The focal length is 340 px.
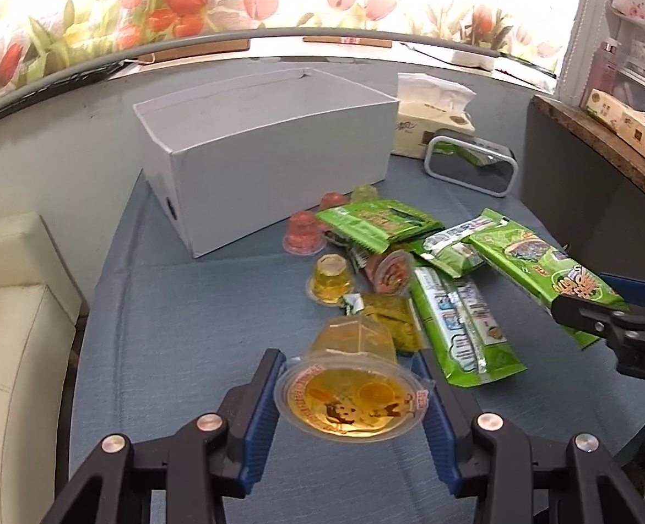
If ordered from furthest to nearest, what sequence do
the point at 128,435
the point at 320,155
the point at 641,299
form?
the point at 320,155, the point at 128,435, the point at 641,299

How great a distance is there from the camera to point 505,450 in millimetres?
61

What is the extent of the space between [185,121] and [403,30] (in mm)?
443

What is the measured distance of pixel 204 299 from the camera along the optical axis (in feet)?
0.984

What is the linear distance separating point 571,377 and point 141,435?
376 millimetres

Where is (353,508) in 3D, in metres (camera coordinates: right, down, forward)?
(0.017, 0.161, 0.179)

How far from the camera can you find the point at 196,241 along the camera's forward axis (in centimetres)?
32.2

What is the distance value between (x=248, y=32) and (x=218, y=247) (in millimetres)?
396

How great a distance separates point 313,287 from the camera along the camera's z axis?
1.014ft

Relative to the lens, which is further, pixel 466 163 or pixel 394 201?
pixel 466 163

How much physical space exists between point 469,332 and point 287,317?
157mm

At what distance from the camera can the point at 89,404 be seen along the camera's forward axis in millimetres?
212

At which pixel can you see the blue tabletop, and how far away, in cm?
(180, 329), 27.3 cm

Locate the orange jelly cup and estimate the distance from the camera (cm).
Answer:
[351,398], 9.4 cm

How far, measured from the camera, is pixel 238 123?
0.481 m

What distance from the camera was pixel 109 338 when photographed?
0.849 ft

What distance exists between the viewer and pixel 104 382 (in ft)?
0.748

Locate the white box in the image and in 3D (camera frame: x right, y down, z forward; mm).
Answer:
[269, 164], at (-54, -96, 324)

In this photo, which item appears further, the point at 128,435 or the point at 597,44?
the point at 597,44

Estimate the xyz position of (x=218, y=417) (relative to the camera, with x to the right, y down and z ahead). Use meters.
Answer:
(-0.028, 0.040, 0.080)
